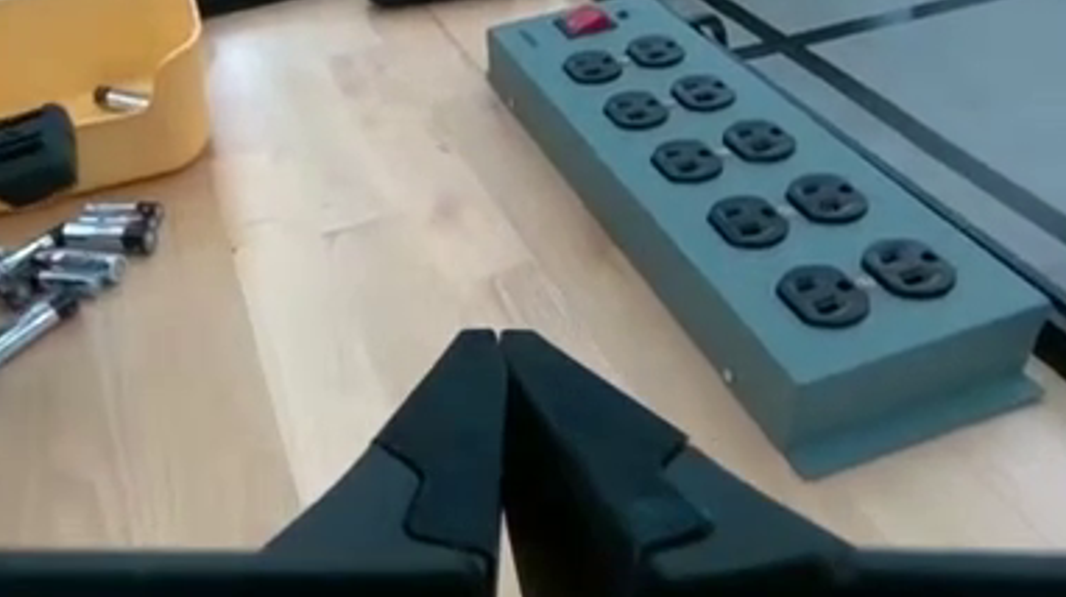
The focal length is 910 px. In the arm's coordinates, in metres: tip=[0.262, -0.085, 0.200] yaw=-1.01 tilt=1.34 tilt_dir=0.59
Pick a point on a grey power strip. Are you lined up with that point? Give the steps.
Grey power strip: at (860, 322)
Going straight down, the gripper lands: below the image
Offset right in the image: about 0.137 m
Offset up in the image: about 0.170 m
Image right, in the arm's axes = (cos(yaw), sin(yaw)) = (cos(-1.01), sin(-1.01)) = (0.532, -0.847)
Image up, in the arm's axes = (-sin(yaw), cos(yaw)) = (0.847, 0.532)
Move = offset right * image right + offset up * image up = 0.137 * (0.532, -0.847) + 0.170 * (0.847, 0.532) = (0.217, -0.026) m
Goal = tip + move = (0.262, -0.085) + (0.217, -0.026) = (0.479, -0.111) m
Distance to move = sqrt(0.217^2 + (-0.026)^2) = 0.219 m
Lined up (within 0.02 m)? 0.219 >= 0.02, so no
